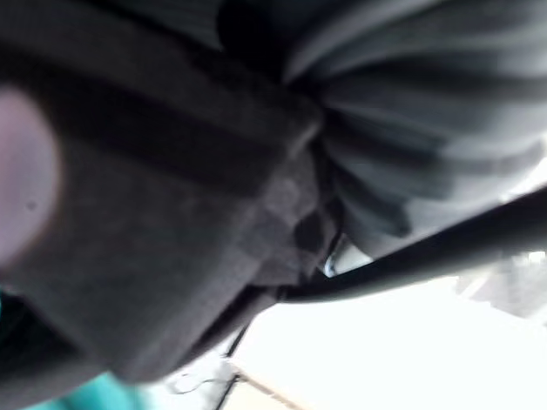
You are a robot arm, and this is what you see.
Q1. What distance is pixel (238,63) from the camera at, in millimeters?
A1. 62 millimeters

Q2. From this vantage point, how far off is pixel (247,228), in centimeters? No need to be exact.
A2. 6 centimeters

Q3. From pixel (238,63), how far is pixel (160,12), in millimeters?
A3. 24 millimeters

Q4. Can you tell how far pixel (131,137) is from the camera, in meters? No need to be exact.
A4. 0.06 meters

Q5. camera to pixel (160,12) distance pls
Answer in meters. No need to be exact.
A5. 0.07 meters

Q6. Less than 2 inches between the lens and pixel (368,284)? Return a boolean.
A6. false

